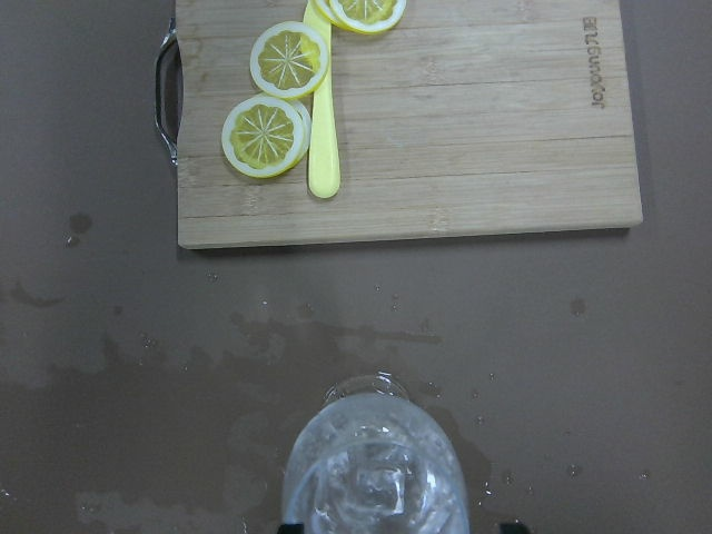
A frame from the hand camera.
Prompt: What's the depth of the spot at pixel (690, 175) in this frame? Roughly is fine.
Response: 15 inches.

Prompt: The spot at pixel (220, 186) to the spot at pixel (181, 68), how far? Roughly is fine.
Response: Just about 4 inches.

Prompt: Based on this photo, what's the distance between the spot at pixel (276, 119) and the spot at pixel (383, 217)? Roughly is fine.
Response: Around 4 inches.

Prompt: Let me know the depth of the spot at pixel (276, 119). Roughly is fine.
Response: 14 inches.

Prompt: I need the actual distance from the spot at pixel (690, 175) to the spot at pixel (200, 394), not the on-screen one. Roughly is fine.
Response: The distance is about 16 inches.

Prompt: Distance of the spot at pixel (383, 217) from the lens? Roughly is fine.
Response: Estimated at 14 inches.

